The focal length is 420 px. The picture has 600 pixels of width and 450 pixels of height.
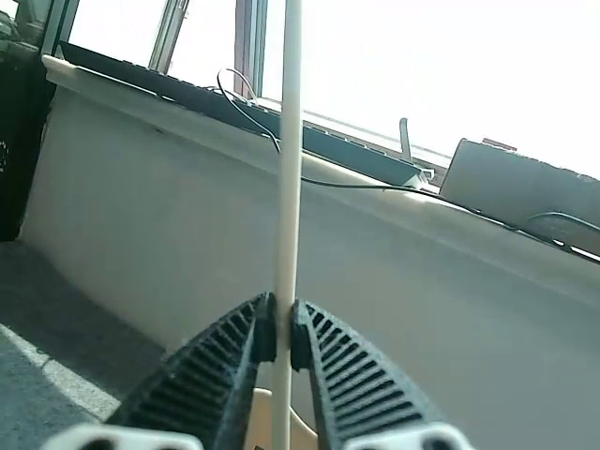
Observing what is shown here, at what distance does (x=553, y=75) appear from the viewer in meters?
0.637

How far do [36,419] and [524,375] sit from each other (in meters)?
0.392

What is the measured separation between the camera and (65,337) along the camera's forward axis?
0.451 m

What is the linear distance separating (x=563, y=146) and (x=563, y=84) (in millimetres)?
92

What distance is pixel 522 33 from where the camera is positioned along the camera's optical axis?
25.27 inches

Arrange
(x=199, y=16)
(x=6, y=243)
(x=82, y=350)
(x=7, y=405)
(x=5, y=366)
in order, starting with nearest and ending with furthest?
(x=7, y=405)
(x=5, y=366)
(x=82, y=350)
(x=6, y=243)
(x=199, y=16)

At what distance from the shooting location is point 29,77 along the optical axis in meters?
0.546

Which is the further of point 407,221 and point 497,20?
point 497,20

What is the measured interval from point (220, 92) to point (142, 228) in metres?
0.204

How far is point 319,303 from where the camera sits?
41.7 cm

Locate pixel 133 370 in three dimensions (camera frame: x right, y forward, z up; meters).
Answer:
(-0.184, 0.440, -0.151)

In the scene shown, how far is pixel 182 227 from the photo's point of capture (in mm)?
490

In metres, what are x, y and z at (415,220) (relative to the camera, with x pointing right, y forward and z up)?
(0.086, 0.348, 0.004)

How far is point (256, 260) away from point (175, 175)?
14.4cm

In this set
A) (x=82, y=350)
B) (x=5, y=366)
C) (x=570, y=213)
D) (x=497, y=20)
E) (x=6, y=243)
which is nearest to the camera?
(x=570, y=213)

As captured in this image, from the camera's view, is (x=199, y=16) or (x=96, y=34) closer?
(x=96, y=34)

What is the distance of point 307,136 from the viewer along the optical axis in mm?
394

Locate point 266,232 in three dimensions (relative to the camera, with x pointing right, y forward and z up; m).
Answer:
(-0.047, 0.443, -0.007)

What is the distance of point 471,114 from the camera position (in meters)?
0.705

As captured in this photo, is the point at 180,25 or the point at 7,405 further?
the point at 180,25

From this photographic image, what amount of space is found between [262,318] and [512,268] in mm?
266

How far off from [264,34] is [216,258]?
0.541 meters

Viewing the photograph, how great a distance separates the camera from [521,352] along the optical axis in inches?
13.41
